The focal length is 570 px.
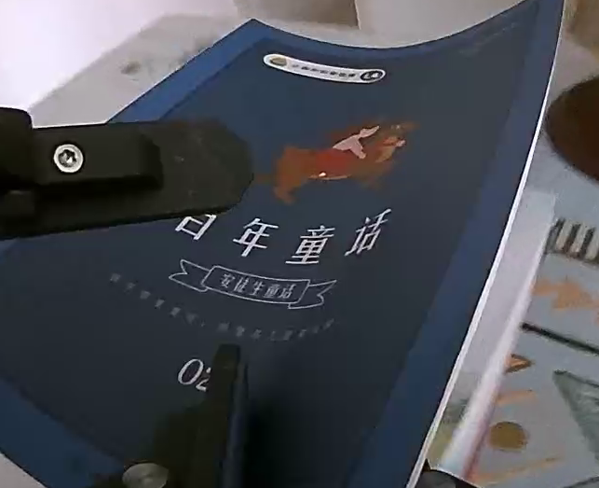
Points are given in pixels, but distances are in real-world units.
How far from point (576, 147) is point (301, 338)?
314 mm

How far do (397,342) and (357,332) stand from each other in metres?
0.01

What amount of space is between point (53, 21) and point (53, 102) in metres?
0.98

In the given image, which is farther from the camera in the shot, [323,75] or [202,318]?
[323,75]

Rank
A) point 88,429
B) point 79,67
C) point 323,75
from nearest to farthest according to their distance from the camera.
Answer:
point 88,429
point 323,75
point 79,67

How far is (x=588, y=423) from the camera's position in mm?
242

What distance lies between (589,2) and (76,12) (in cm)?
150.5

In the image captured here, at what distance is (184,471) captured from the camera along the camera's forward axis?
0.09 m

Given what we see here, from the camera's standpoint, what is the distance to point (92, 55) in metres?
1.53

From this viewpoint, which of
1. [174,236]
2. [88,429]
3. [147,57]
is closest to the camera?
[88,429]

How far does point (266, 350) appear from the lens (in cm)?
13.8

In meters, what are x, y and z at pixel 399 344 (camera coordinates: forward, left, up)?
(0.118, -0.021, -0.021)

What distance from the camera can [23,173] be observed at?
0.08 m

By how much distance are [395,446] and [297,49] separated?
7.58 inches

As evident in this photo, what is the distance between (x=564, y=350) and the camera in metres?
0.27

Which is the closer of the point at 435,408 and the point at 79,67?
the point at 435,408

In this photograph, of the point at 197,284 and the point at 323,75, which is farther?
the point at 323,75

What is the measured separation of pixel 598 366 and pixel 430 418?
211mm

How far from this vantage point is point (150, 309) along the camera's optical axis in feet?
0.51

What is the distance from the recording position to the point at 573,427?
0.794 ft

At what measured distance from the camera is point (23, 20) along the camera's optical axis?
51.48 inches

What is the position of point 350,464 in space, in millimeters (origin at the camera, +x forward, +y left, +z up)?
(98, -9, -40)

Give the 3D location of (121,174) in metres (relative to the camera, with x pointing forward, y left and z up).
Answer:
(0.095, 0.030, 0.012)
